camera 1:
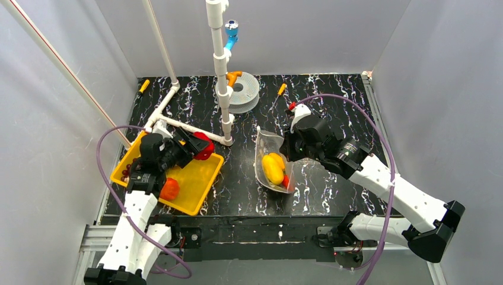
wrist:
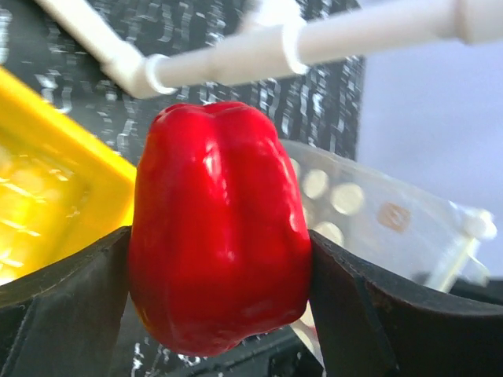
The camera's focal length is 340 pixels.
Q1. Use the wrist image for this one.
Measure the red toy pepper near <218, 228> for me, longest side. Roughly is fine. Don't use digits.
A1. Four inches.

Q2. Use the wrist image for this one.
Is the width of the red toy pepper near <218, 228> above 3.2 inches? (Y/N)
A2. N.

